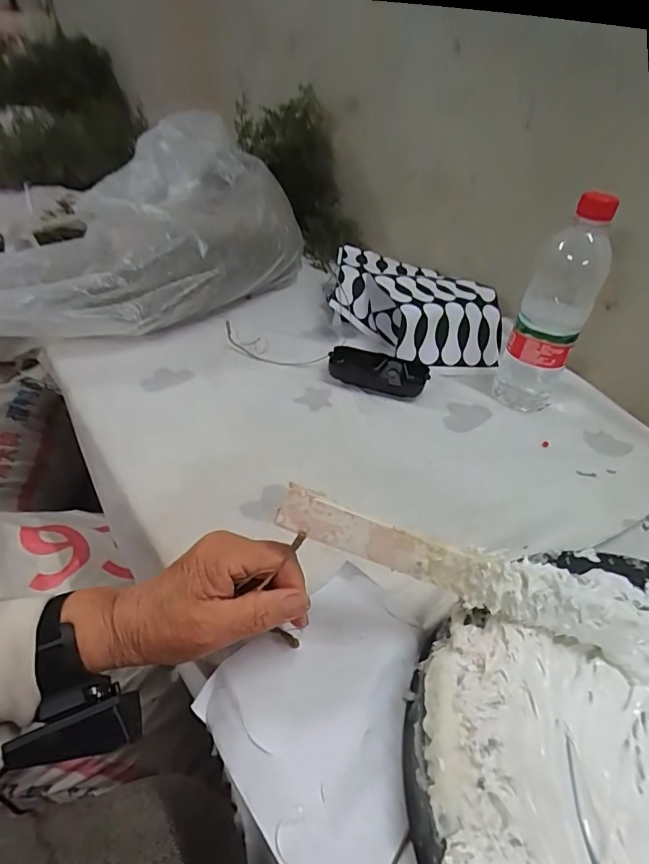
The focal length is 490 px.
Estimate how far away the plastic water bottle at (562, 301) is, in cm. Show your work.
Edges: (607, 193), (508, 407)
Physical span ≈ 24.9 cm
Span in the image = √((607 - 508)² + (407 - 193)²) = 236 px
Depth = focal length · physical span / span in the image = 490 · 24.9 / 236 = 51.7 cm
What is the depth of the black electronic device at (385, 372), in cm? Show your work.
Edges: (328, 363), (426, 383)
Physical span ≈ 11.5 cm
Span in the image = √((426 - 328)² + (383 - 363)²) = 100 px
Depth = focal length · physical span / span in the image = 490 · 11.5 / 100 = 56.4 cm
